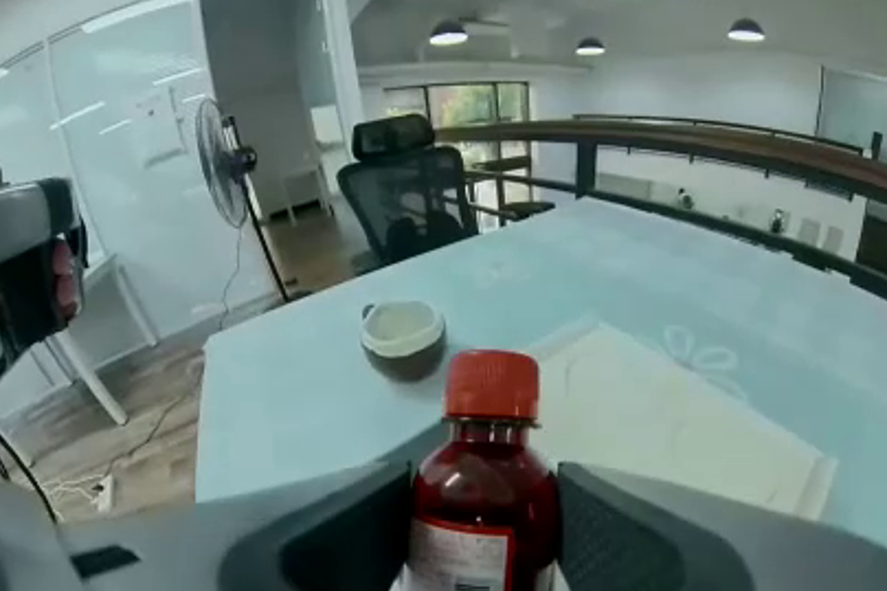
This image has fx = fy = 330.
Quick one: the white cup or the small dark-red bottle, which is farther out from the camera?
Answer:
the white cup
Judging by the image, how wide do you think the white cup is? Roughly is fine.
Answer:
9 cm
